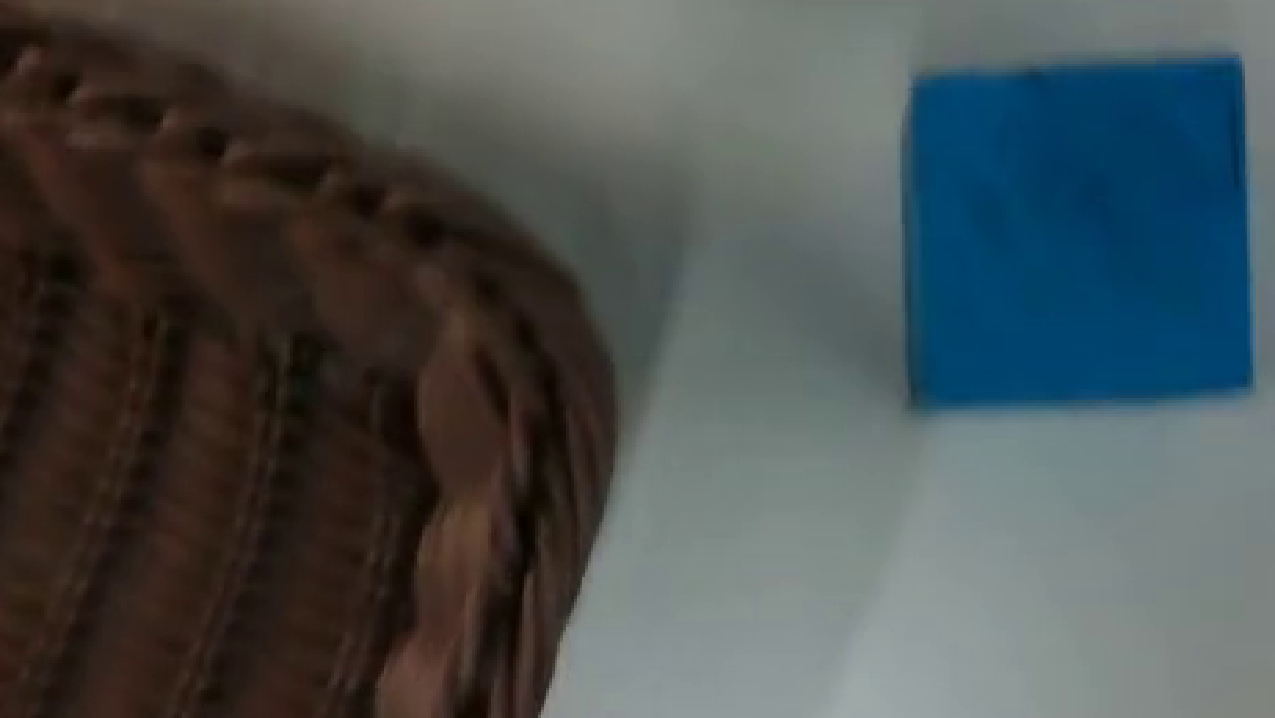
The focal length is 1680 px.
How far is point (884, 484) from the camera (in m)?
0.299
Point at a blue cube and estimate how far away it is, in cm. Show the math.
Pixel: (1074, 194)
Opposite edges: (905, 240), (1244, 227)
Span in pixels = √((1244 − 905)² + (240 − 227)²) = 339 px
True span ≈ 4.9 cm
Distance from the camera = focal length × true span / span in pixels = 1680 × 4.9 / 339 = 24.3 cm
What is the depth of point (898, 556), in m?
0.299
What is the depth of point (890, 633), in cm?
29.9
